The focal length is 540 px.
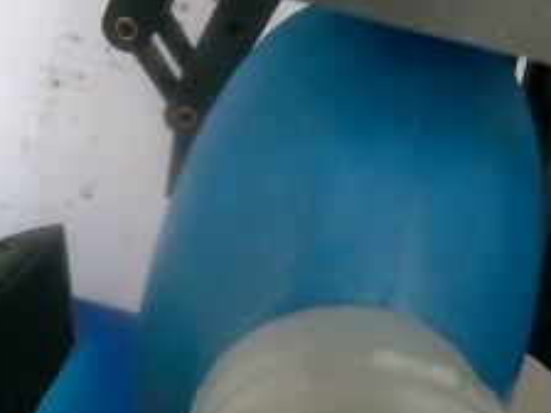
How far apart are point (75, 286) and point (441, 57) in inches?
14.07

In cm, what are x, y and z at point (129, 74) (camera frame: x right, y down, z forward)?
(-9.6, -8.6, 34.6)

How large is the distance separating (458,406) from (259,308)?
0.027 m

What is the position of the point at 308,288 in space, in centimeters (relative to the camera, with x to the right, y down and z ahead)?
(0.4, 1.0, 6.8)

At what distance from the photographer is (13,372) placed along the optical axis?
0.250 feet

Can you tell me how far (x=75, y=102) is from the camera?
0.349 meters

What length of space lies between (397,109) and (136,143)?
1.004ft

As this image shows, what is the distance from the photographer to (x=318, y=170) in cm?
7.1

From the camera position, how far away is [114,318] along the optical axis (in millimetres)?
370

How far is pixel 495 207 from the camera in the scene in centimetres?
7.5

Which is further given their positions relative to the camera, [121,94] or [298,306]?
[121,94]

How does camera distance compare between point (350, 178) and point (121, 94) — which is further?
point (121, 94)

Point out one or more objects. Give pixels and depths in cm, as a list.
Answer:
- bulb (352, 224): 6.9 cm

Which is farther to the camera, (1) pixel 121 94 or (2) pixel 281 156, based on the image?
(1) pixel 121 94

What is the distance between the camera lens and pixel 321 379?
0.174 ft

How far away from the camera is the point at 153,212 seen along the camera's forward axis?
371 mm

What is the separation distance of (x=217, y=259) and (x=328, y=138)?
0.022m

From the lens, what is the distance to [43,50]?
340mm
